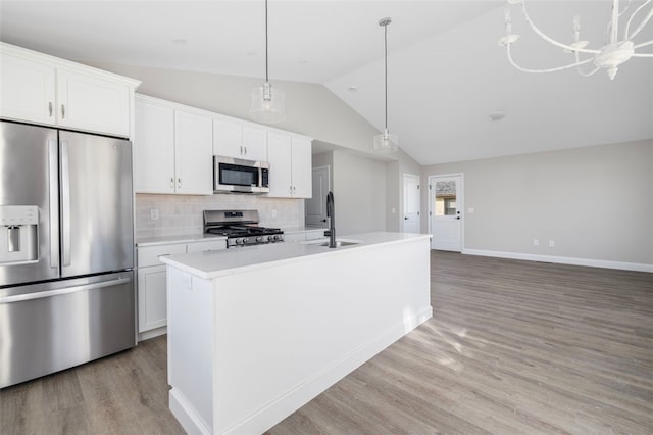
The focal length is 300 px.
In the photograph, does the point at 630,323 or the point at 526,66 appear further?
the point at 526,66

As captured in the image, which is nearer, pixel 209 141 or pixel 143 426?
pixel 143 426

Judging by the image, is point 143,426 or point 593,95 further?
point 593,95

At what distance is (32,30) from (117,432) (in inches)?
113

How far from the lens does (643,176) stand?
5352 millimetres

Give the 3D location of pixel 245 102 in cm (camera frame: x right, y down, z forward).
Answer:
(-109, -155, 402)

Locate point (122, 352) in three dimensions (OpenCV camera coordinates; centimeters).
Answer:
(-175, 116, 256)

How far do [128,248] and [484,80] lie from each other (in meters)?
5.17

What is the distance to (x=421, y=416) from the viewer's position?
5.77ft

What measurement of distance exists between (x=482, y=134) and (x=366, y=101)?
2.55m

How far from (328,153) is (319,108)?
1.10m

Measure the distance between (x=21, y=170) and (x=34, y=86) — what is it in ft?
2.00

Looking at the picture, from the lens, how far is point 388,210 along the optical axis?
24.2 ft

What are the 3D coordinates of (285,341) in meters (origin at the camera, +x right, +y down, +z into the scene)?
(-0.25, 0.75, 1.80)

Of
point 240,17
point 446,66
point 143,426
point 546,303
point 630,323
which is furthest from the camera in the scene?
point 446,66

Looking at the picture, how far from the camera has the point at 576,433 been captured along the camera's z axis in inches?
63.4

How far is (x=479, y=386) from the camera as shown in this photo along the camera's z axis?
6.69 feet

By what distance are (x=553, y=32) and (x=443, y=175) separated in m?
4.44

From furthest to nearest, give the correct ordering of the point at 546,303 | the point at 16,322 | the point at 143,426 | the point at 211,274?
the point at 546,303 > the point at 16,322 > the point at 143,426 > the point at 211,274

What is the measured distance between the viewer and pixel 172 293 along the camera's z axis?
1790 millimetres

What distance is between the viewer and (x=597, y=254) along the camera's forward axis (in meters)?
5.81

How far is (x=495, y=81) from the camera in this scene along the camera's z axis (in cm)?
455

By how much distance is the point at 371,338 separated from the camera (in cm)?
248
